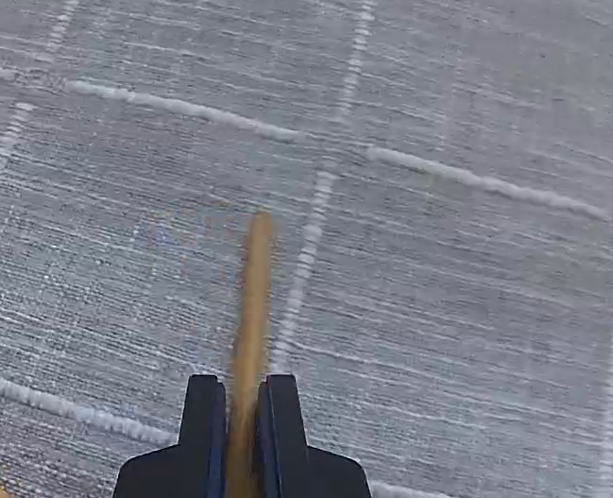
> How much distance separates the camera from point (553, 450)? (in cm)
12.9 centimetres
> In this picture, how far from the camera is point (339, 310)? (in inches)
5.3 inches
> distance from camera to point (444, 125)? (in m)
0.150 metres
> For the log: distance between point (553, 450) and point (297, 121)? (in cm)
8.5 centimetres
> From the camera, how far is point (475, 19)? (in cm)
16.0 centimetres
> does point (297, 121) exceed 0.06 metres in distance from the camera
yes
